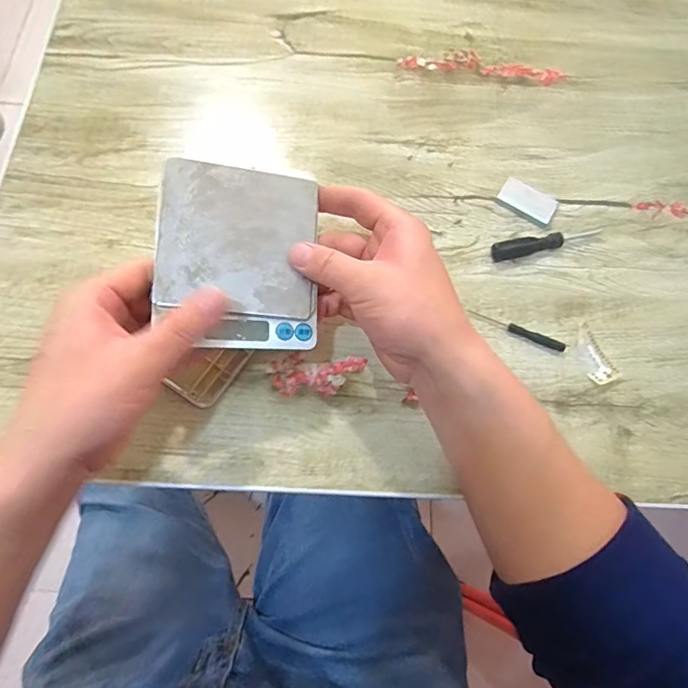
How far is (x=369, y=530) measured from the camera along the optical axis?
46.3 cm

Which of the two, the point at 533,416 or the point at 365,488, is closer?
the point at 533,416

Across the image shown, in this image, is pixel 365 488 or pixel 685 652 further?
pixel 365 488

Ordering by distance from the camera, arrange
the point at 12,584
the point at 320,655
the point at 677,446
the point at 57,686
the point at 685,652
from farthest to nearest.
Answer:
the point at 57,686 → the point at 320,655 → the point at 677,446 → the point at 12,584 → the point at 685,652

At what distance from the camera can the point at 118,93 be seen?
0.451 meters

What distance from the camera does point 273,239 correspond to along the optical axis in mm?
323

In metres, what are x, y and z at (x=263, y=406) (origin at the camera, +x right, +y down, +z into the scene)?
(-0.059, 0.046, 0.359)

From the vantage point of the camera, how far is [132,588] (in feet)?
1.784

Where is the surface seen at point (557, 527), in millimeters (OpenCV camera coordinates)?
(118, 101, 269)

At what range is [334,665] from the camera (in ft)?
1.355

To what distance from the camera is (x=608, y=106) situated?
489 mm

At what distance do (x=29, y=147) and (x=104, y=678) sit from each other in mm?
487

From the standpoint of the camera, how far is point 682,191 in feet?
1.507

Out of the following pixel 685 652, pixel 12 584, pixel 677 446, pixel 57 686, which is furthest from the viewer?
pixel 57 686

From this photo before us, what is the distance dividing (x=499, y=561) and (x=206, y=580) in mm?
377

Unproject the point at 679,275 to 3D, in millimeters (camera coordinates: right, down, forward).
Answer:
(293, -60, 424)

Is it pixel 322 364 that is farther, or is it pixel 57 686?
pixel 57 686

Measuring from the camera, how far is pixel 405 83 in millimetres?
478

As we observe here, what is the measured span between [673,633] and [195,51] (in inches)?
23.22

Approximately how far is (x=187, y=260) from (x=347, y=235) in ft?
0.361

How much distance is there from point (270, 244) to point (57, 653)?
490mm

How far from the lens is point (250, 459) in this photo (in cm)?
34.5

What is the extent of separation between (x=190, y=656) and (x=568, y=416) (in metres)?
0.398
